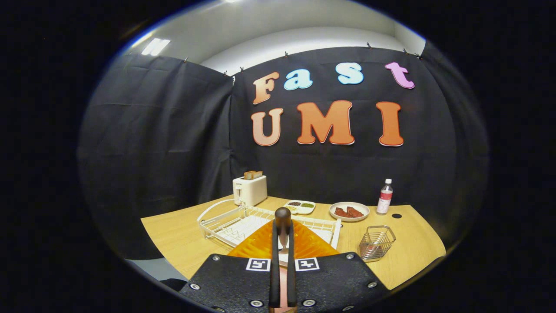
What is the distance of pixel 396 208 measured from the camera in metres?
0.518

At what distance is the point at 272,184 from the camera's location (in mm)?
949

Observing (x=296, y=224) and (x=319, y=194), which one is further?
(x=319, y=194)

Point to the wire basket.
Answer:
(377, 242)

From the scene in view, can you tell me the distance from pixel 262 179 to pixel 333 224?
0.472 m

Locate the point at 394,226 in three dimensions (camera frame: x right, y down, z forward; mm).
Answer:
(433, 286, 366)

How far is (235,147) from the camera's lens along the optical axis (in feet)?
3.630

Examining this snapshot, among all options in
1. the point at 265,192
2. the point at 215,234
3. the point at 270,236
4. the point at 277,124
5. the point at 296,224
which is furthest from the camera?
the point at 277,124

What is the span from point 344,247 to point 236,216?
0.416 metres

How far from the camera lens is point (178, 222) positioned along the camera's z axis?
39.7 centimetres

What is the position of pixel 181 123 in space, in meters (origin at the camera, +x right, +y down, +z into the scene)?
(-0.696, -0.304, 0.766)

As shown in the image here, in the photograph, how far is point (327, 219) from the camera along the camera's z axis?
20.60 inches

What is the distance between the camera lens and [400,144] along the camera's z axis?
56.7 cm

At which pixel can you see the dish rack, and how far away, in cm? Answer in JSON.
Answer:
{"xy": [226, 221], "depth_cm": 45.8}

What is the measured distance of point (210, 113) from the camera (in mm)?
968

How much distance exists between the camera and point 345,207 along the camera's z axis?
24.17 inches

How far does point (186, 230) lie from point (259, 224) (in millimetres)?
278

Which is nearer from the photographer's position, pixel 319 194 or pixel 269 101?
pixel 319 194

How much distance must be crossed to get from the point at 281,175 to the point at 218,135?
61.9 centimetres
